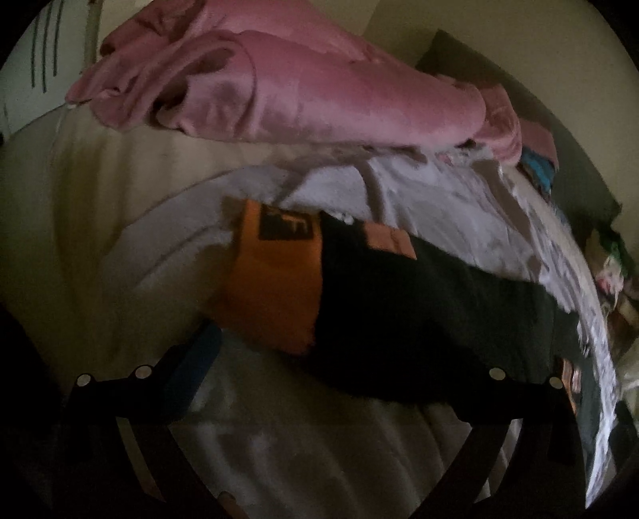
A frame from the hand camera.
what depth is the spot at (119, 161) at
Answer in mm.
I'd say 140 millimeters.
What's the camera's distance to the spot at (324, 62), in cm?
The camera is 18.3 centimeters from the spot at (324, 62).
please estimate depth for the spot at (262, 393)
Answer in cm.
The camera is 9.6 centimeters from the spot at (262, 393).
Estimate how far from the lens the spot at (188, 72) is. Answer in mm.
Looks like 128 millimeters.
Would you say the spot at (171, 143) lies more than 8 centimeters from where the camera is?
yes
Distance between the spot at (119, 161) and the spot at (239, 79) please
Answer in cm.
Straight line: 11.6 centimeters.
